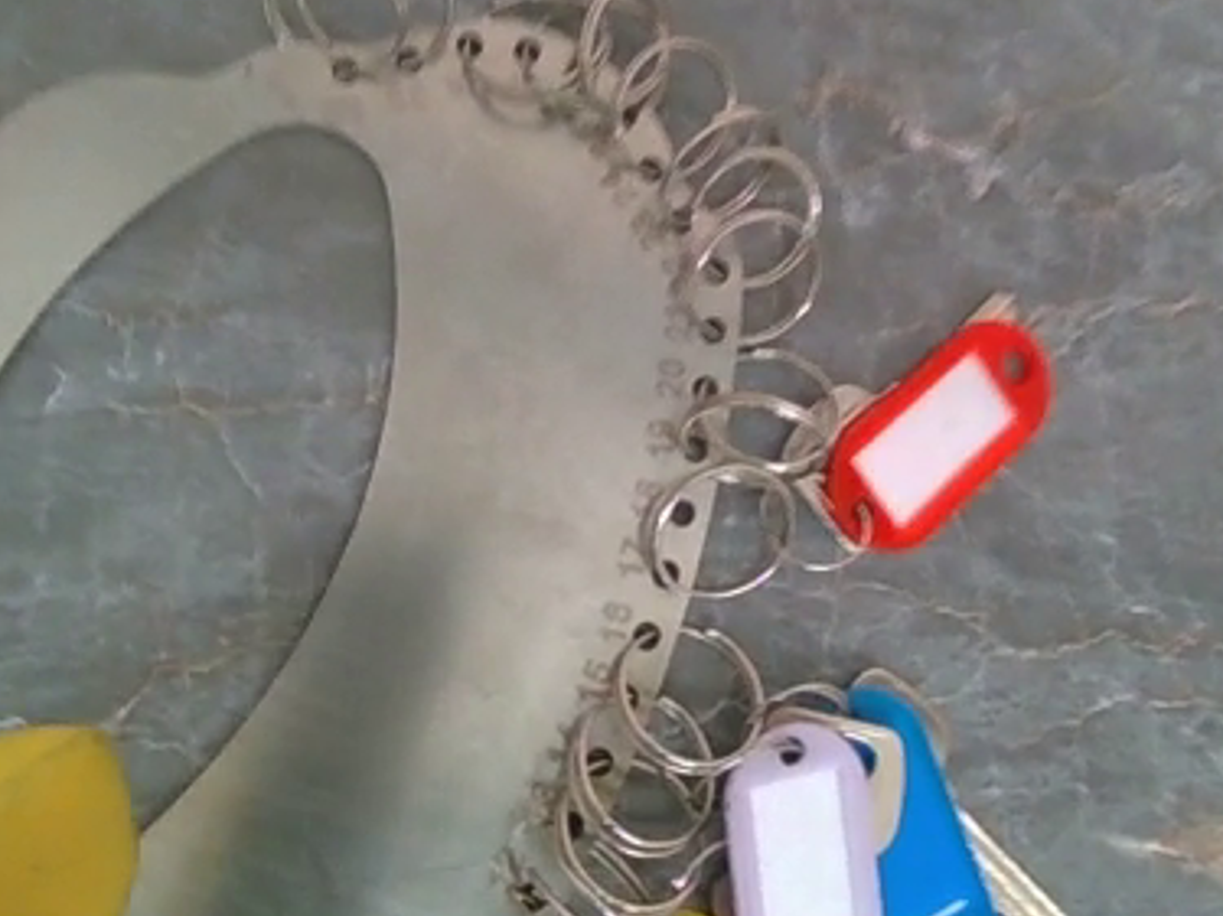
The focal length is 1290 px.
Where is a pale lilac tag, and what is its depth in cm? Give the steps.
Pixel: (803, 865)
Endpoints: (733, 907), (879, 891)
Apparent size = √((879 − 733)² + (907 − 891)²) = 147 px
Real size ≈ 2.2 cm
Distance = focal length × real size / apparent size = 1290 × 2.2 / 147 = 19.3 cm
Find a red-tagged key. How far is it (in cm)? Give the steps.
Pixel: (921, 451)
Endpoints: (897, 388), (987, 478)
Apparent size = √((987 − 897)² + (478 − 388)²) = 127 px
Real size ≈ 2.1 cm
Distance = focal length × real size / apparent size = 1290 × 2.1 / 127 = 21.3 cm
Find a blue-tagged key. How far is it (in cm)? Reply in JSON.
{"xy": [934, 891], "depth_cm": 19.3}
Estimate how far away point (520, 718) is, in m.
0.186
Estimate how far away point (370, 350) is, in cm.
19.2
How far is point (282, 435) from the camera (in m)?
0.185
